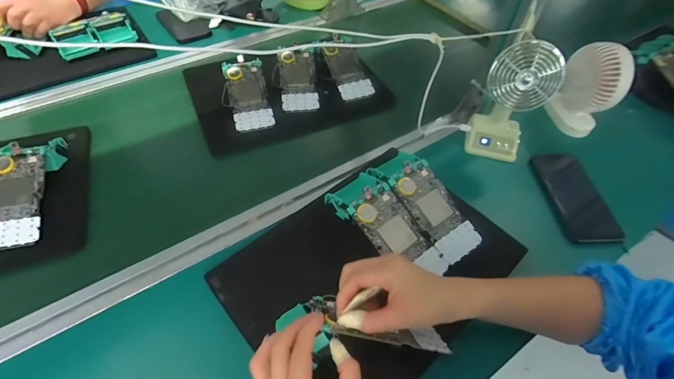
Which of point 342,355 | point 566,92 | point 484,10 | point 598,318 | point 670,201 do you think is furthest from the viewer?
point 484,10

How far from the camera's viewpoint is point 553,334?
36.3 centimetres

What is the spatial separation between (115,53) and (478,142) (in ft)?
2.449

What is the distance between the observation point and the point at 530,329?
36.3 cm

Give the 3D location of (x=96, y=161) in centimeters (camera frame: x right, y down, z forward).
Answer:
(-39.1, -4.5, 57.0)

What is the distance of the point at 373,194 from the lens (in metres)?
0.457

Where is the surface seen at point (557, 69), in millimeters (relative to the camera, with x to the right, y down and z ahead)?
(299, -163, 475)

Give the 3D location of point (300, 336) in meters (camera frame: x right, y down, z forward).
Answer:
(-0.031, 0.127, 0.303)

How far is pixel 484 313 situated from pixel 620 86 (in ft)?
1.589

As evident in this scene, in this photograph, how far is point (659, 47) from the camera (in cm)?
76.1

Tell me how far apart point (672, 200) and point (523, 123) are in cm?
42.7

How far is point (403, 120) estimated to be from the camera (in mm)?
688

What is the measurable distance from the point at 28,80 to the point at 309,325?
30.36 inches

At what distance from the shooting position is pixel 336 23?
2.848 ft

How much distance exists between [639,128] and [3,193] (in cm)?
109.9

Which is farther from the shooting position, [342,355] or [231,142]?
[231,142]

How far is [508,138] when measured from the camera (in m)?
0.587

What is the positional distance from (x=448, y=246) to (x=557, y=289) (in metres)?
0.132

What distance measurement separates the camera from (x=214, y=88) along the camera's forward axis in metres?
0.644

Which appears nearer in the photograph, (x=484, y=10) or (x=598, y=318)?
(x=598, y=318)

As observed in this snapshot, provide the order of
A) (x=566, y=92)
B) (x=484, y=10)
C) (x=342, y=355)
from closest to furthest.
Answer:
(x=342, y=355)
(x=566, y=92)
(x=484, y=10)

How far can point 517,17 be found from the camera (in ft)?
1.964

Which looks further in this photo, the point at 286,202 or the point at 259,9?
the point at 259,9
